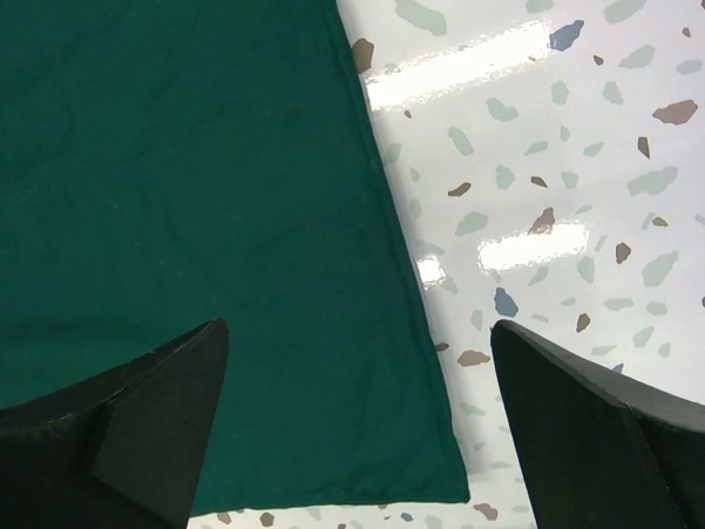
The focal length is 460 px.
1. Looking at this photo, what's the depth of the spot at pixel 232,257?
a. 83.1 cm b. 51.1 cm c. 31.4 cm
c
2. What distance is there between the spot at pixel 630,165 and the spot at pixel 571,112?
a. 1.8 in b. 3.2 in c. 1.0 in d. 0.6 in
a
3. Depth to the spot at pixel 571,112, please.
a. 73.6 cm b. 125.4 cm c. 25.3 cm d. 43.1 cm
c
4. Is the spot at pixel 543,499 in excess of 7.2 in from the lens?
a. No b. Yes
a
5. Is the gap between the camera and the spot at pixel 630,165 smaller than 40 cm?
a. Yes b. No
a
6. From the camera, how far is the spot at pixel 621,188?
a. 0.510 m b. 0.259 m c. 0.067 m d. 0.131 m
b
